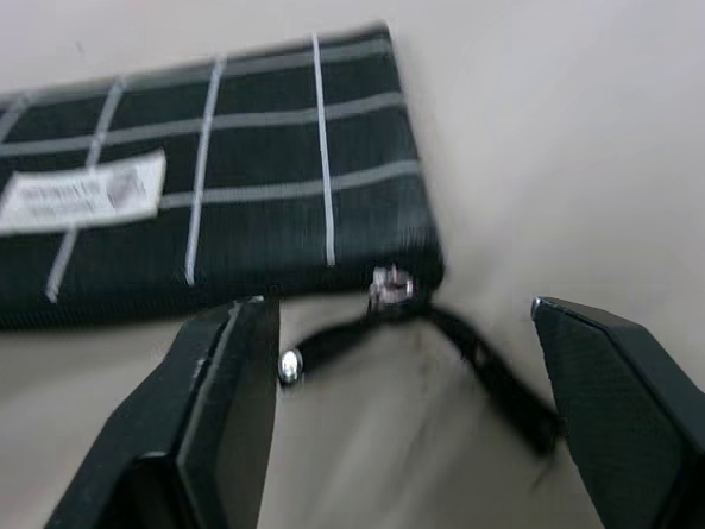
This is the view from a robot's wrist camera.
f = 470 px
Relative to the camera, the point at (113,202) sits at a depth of 0.146 meters.
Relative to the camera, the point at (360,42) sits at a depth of 0.188 meters.
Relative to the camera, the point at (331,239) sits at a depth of 0.129 meters.
